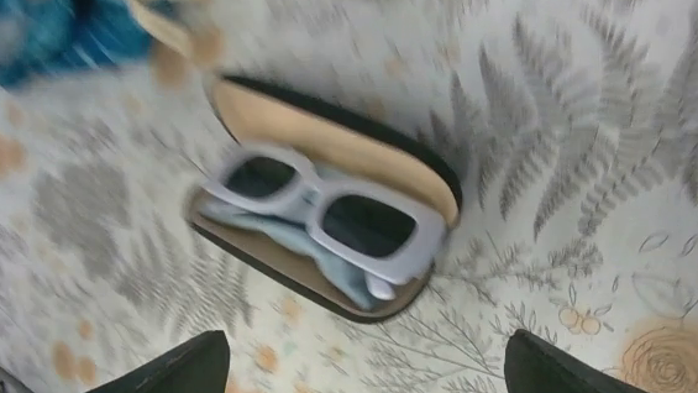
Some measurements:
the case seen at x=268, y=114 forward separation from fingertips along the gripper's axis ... 16.7 centimeters
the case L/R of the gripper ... left
